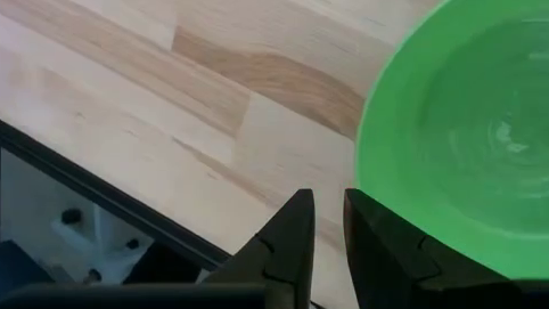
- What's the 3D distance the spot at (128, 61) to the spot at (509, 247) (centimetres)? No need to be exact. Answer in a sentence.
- The distance is about 21 cm.
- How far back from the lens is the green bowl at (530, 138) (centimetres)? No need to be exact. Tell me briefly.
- 14 cm.
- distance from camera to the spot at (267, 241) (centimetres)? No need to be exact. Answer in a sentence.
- Its depth is about 7 cm.
